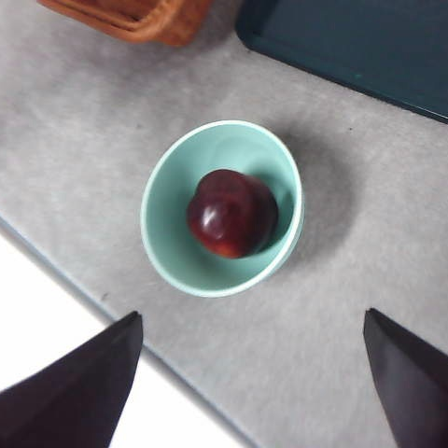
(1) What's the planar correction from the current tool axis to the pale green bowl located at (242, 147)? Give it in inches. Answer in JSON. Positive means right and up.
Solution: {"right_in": -0.3, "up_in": 0.4}
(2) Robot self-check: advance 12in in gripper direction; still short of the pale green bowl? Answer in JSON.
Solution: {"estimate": false}
